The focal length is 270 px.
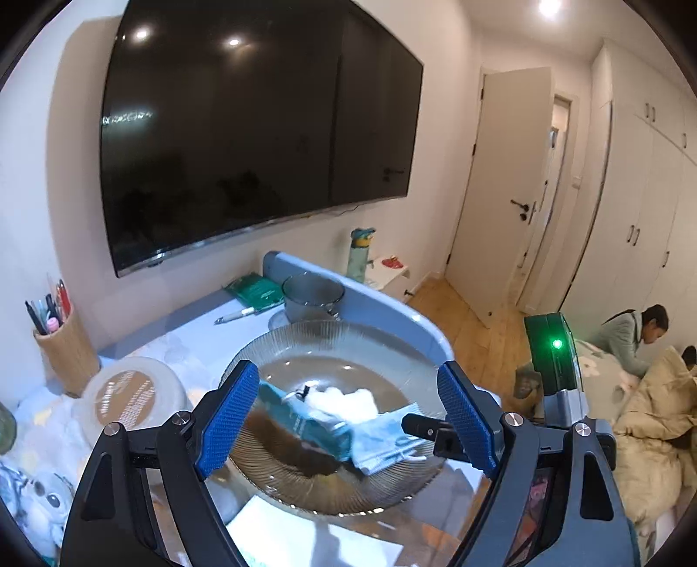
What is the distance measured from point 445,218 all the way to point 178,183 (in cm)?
207.6

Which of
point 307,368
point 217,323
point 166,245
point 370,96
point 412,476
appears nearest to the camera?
point 412,476

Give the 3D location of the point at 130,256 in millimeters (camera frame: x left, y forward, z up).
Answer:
(285, 268, 46)

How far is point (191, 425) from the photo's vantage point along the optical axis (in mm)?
65

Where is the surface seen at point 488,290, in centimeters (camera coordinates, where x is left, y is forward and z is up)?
(-121.4, 203.7, 0.3)

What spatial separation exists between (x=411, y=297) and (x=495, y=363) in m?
0.947

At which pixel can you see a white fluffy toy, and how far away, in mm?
(343, 399), 324 mm

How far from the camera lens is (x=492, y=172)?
179.8 cm

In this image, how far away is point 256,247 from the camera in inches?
23.87

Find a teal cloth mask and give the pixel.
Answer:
(304, 421)

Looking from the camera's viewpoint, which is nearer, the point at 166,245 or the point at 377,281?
the point at 166,245

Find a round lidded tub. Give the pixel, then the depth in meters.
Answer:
(130, 392), 0.096 meters

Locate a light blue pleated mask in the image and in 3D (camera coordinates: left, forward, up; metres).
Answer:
(384,444), at (-0.043, 0.263, -0.172)

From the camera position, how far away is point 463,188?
6.965 feet

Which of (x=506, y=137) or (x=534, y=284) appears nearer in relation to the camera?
(x=506, y=137)

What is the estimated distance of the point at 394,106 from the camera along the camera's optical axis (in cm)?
66.9

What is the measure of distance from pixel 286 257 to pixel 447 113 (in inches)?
58.17

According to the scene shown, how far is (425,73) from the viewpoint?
0.904 m

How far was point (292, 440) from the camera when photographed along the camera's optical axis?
0.276 meters

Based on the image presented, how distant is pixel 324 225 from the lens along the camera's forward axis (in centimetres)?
80.6

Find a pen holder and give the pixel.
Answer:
[65, 344]

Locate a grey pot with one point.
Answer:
[312,297]

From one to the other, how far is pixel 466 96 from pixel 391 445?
2217 mm
